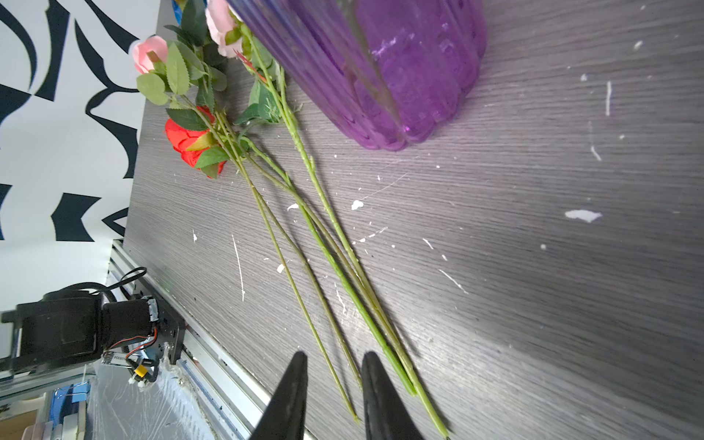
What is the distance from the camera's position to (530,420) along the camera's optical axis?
0.134 meters

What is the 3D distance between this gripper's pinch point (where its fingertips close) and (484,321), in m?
0.107

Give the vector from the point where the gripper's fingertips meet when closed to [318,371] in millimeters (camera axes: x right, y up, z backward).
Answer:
(-15, -74, -125)

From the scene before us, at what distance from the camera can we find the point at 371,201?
20.1cm

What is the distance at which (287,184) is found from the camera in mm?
259

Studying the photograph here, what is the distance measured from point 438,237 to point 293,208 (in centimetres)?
14.5

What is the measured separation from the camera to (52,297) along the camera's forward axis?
311 millimetres

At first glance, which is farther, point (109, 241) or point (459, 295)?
point (109, 241)

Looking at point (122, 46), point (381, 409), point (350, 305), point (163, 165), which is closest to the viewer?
point (381, 409)

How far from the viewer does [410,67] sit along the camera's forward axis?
0.394 ft

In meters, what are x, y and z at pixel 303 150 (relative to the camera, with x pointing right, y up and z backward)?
(-0.032, 0.064, -0.237)

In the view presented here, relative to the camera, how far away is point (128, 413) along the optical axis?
44.9cm

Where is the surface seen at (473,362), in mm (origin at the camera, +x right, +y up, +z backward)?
(84, -80, -151)

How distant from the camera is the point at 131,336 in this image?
36.4cm

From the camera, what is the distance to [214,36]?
282 millimetres

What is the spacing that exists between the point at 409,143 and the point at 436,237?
0.064m

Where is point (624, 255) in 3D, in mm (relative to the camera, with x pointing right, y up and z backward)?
(139, -15, -119)

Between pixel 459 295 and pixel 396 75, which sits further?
pixel 459 295

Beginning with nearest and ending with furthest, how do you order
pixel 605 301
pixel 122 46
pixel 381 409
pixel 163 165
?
1. pixel 381 409
2. pixel 605 301
3. pixel 163 165
4. pixel 122 46

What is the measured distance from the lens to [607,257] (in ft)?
0.402

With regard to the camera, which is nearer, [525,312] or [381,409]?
[381,409]

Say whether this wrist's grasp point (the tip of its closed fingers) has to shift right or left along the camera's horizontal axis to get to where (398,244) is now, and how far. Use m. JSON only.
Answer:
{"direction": "right", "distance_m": 0.047}

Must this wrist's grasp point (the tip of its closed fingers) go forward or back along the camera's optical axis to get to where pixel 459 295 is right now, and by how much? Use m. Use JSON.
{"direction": "forward", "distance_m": 0.065}

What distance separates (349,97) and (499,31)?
114 millimetres

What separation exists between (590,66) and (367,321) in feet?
0.642

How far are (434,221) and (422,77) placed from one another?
8.6 cm

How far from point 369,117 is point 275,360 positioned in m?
0.231
